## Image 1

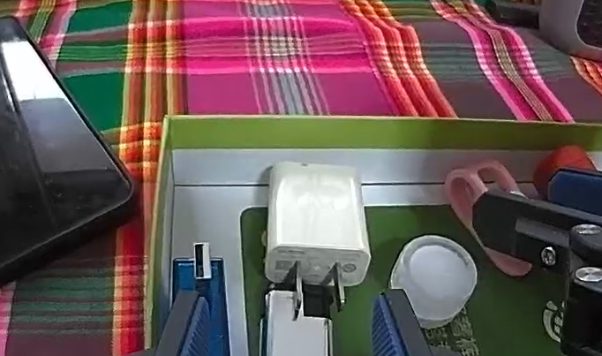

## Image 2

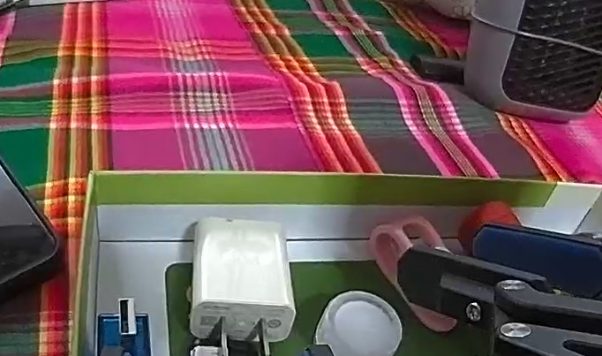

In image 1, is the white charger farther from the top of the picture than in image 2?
No.
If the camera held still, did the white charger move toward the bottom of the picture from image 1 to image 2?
Yes.
